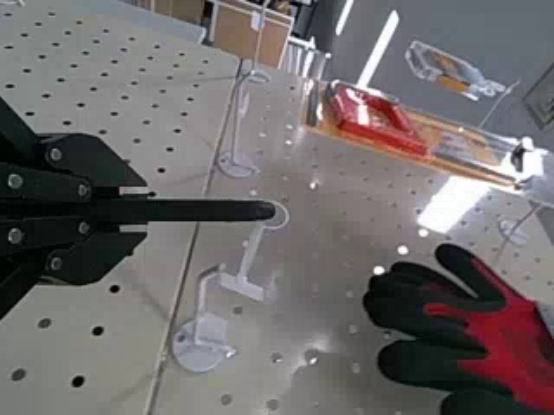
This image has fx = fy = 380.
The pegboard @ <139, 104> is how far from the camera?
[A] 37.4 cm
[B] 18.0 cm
A
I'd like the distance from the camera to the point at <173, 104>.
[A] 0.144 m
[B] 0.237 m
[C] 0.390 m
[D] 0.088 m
C
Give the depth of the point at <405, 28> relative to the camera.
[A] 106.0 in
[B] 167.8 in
A
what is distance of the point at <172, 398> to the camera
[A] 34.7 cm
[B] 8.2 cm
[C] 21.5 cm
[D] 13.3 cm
C
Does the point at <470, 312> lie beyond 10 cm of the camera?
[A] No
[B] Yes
B
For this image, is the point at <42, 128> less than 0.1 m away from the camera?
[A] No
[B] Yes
A
